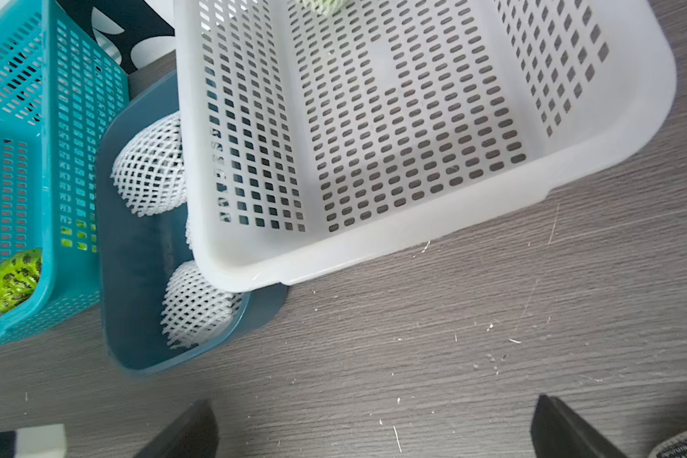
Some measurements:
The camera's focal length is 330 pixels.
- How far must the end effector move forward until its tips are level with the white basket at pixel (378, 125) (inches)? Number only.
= 9
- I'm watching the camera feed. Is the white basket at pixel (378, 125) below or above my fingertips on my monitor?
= above
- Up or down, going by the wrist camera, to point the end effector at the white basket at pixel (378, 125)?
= up
